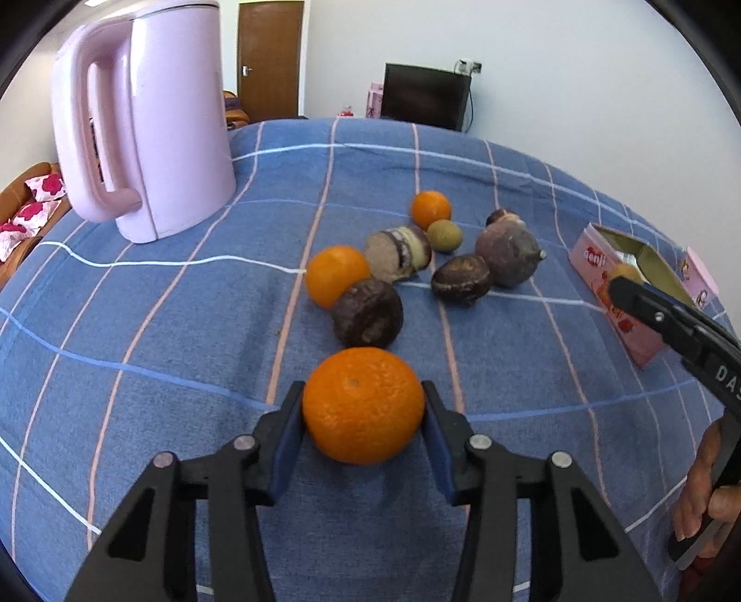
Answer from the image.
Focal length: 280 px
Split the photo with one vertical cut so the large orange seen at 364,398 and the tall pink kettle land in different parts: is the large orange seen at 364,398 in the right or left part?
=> right
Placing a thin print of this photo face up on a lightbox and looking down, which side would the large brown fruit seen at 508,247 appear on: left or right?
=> right
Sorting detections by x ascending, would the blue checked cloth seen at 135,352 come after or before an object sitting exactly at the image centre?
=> before
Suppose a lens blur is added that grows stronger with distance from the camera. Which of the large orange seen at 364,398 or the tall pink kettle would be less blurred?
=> the large orange
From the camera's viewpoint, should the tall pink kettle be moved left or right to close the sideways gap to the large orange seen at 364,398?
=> right
